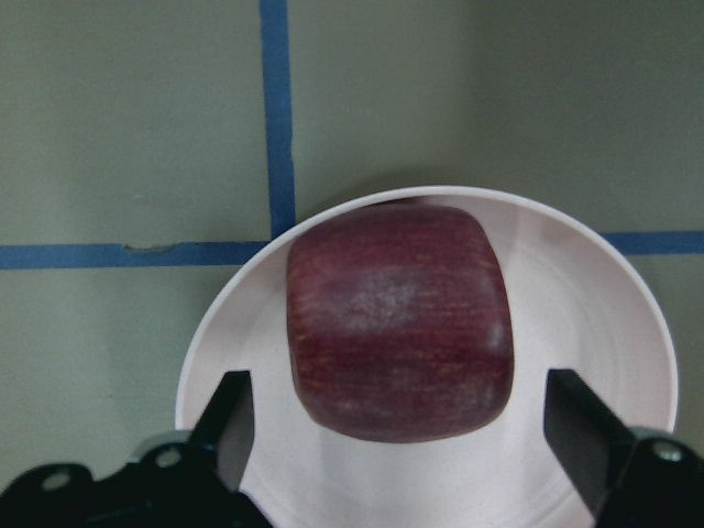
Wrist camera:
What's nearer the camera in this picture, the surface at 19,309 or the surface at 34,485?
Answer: surface at 34,485
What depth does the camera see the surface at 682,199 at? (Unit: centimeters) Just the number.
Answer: 20.4
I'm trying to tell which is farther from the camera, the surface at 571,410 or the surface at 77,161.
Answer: surface at 77,161
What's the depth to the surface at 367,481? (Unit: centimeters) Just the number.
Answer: 23.1
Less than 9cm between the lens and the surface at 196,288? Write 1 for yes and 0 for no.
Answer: 0
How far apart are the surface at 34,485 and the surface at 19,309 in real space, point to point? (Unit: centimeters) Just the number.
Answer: 14.0
